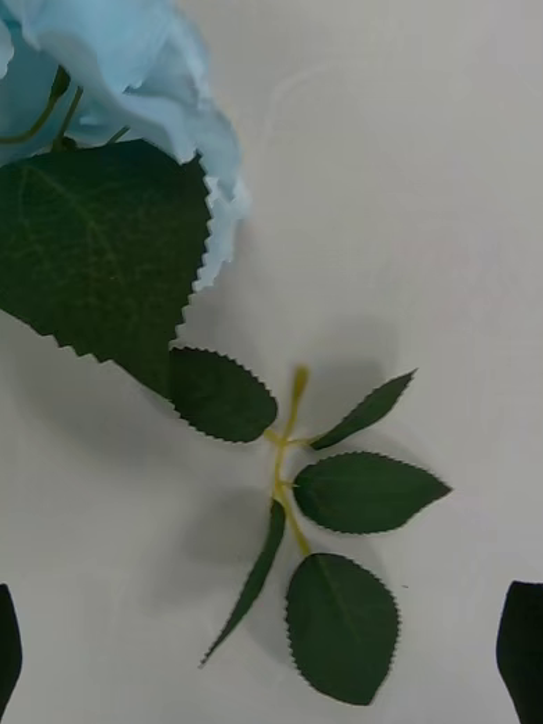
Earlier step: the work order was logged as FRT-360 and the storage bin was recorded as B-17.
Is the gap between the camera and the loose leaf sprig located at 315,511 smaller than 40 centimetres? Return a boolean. true
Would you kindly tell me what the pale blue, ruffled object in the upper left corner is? An artificial flower
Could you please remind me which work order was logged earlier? The work order logged earlier was FRT-360.
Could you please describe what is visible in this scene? A small artificial sprig with five dark green leaves and a yellowish stem lies on a plain pale surface. At the upper left is part of a light blue artificial flower with a large green leaf, and the dark tips of the gripper show at the lower left and right edges.
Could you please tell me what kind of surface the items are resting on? A plain, pale grey-white surface
